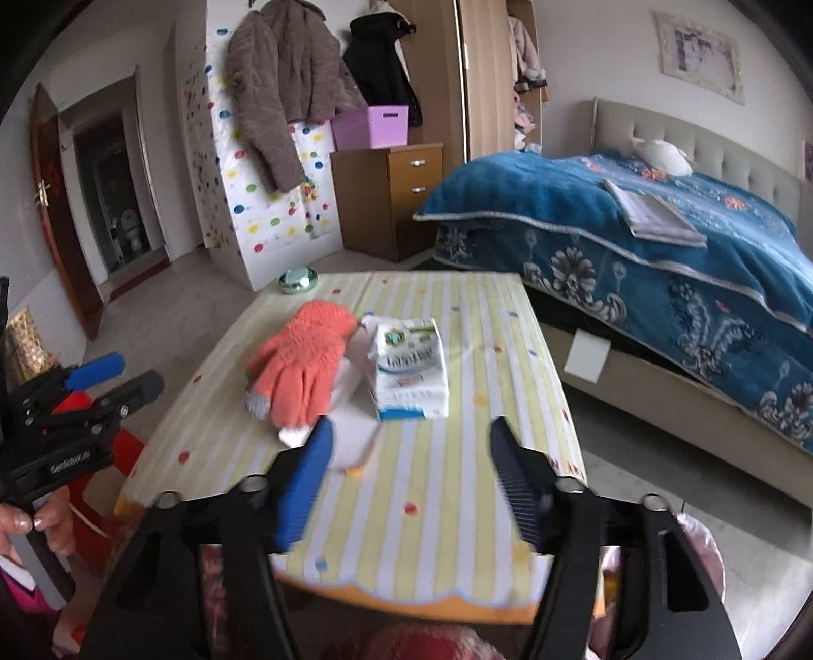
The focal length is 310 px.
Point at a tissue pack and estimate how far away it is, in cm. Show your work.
Position in the image: (412, 376)
Opposite edges: (373, 371), (445, 363)
Size in the image = sqrt((445 - 373)^2 + (371 - 363)^2) = 72 px
True size: about 6.5 cm
Depth = focal length * true size / size in the image = 310 * 6.5 / 72 = 28.0 cm
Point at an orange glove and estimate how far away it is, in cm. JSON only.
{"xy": [305, 366], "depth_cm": 28.1}
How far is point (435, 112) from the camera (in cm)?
128.3
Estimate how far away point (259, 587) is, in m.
0.04
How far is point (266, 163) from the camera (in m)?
1.12
